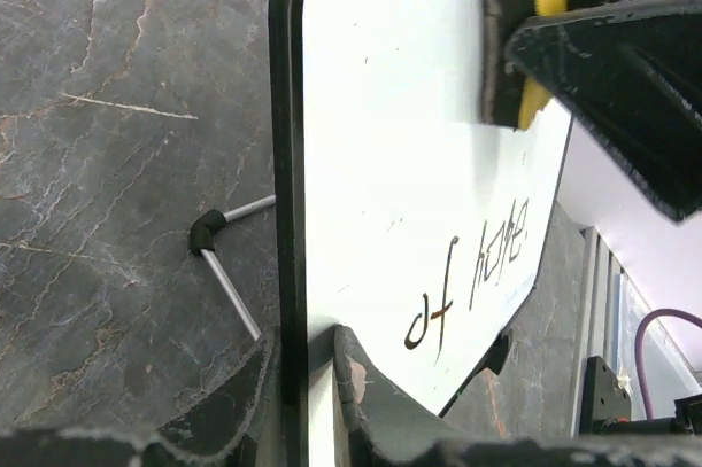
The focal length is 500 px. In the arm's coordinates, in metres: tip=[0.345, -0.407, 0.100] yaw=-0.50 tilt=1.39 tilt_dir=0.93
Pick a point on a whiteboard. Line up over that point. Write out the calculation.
Whiteboard: pixel (394, 173)
Going straight down, the gripper lands at: (308, 338)
Error right in the image ≈ 0.005 m
Error up in the image ≈ 0.041 m
Image right, in the arm's axes = (cos(yaw), sin(yaw)) = (cos(-0.50), sin(-0.50)) = (0.878, -0.479)
Image up, in the arm's axes = (-sin(yaw), cos(yaw)) = (0.479, 0.878)
Move = error right × image right + error up × image up = 0.005 × (0.878, -0.479) + 0.041 × (0.479, 0.878) = (0.024, 0.034) m
Goal = tip + move = (0.345, -0.407) + (0.024, 0.034) = (0.369, -0.373) m
Length of the move = √(0.024² + 0.034²) = 0.042 m
Lined up already (within 0.02 m)? 0.042 ≥ 0.02, so no
